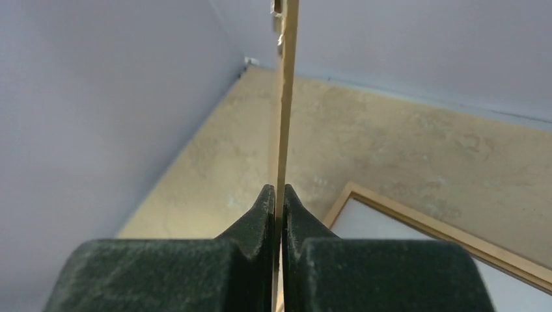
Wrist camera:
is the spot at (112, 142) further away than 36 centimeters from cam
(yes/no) Yes.
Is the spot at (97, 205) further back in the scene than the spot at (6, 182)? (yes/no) Yes.
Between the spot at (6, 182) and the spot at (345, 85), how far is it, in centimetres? Around 69.1 centimeters.
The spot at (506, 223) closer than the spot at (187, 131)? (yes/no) Yes.
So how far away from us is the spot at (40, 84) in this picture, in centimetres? Around 49.8 centimeters.
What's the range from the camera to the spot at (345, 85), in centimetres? Around 63.6 centimeters.
